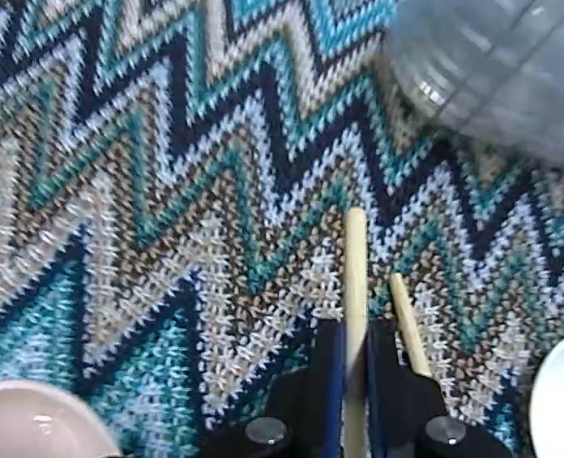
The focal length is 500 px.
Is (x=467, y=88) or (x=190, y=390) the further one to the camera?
(x=467, y=88)

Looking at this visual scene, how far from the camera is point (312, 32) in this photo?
213 mm

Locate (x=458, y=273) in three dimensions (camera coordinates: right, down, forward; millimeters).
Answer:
(68, 18, 183)

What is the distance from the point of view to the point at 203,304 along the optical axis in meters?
0.160

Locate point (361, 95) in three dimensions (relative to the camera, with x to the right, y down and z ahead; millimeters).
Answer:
(33, -57, 205)

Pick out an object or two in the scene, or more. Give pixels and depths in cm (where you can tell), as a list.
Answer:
- pinkish white spoon (27,443): 11.6 cm
- tabletop (104,176): 16.7 cm
- clear utensil holder (558,46)
- loose chopstick (408,322): 16.9 cm

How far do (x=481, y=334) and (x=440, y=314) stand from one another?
1.9cm

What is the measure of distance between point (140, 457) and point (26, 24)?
6.77 inches

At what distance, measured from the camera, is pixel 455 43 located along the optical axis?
167mm

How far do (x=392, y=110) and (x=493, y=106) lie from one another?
0.144ft

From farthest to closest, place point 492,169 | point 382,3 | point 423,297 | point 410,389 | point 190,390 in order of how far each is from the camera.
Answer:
point 382,3 → point 492,169 → point 423,297 → point 190,390 → point 410,389

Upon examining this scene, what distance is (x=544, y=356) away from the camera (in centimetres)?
17.8

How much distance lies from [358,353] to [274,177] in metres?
0.084

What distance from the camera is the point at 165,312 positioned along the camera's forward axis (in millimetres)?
156

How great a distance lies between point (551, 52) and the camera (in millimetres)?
146

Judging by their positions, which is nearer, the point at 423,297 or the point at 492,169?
the point at 423,297

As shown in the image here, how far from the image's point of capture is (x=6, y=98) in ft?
0.549

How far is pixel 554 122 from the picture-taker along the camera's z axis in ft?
0.596
